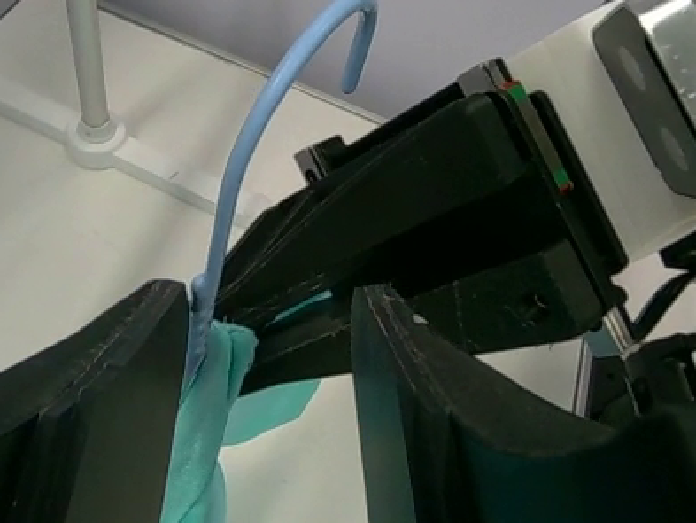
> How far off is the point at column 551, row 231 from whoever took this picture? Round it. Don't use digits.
Seventeen centimetres
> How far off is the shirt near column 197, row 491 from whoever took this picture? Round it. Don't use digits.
Eighteen centimetres
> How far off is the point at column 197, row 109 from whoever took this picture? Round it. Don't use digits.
Seventy-three centimetres
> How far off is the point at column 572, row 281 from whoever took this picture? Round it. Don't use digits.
Sixteen centimetres
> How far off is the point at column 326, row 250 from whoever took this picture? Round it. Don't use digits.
Eighteen centimetres
